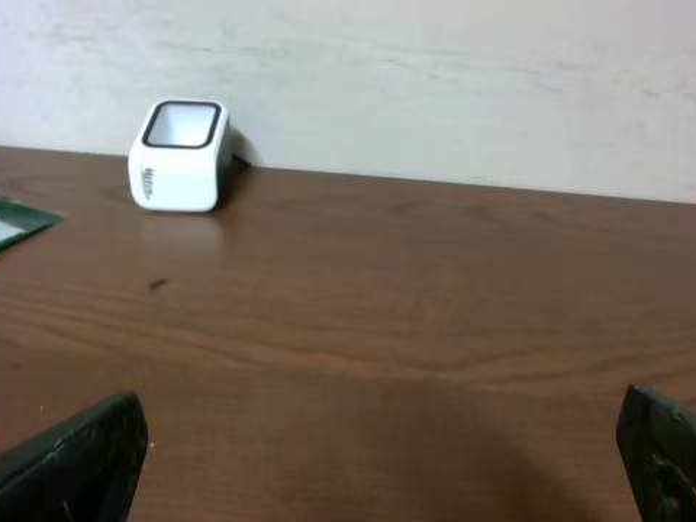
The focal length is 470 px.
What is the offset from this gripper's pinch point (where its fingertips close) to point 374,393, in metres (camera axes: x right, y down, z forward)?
(0.013, 0.051, 0.209)

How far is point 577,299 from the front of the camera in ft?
1.289

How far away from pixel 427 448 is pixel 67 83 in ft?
1.954

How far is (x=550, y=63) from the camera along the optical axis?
1.658ft

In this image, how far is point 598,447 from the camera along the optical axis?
27.2 centimetres

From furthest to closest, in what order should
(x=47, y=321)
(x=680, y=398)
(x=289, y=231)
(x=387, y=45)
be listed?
(x=387, y=45)
(x=289, y=231)
(x=47, y=321)
(x=680, y=398)

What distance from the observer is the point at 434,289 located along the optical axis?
15.80 inches

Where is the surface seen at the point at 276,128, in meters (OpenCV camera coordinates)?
(-0.088, -0.164, 0.584)

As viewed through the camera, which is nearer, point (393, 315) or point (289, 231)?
point (393, 315)

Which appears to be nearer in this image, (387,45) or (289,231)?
(289,231)

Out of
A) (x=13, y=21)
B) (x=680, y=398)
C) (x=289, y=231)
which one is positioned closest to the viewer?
(x=680, y=398)

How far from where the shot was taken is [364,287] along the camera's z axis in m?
0.399

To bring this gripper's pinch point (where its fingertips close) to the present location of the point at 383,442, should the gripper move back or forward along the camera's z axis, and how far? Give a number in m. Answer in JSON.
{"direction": "forward", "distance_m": 0.178}

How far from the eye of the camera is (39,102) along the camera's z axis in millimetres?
603

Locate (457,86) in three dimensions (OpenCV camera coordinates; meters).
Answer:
(0.126, -0.200, 0.531)

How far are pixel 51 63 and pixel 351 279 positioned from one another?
467 mm

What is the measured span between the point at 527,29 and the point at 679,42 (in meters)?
0.163

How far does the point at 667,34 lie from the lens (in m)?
0.476

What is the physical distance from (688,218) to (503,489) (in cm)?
46.4

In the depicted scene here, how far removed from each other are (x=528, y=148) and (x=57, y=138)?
0.601 meters

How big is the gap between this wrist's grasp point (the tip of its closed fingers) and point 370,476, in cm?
18.1

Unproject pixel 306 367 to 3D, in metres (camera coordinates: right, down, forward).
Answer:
(-0.028, 0.072, 0.321)

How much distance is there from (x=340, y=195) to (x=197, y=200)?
0.512 feet

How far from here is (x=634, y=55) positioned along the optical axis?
1.612ft

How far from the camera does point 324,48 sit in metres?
0.528

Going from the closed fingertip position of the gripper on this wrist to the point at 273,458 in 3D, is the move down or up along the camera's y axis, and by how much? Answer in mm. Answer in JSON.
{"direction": "down", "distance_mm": 75}

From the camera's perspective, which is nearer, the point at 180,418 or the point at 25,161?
the point at 180,418
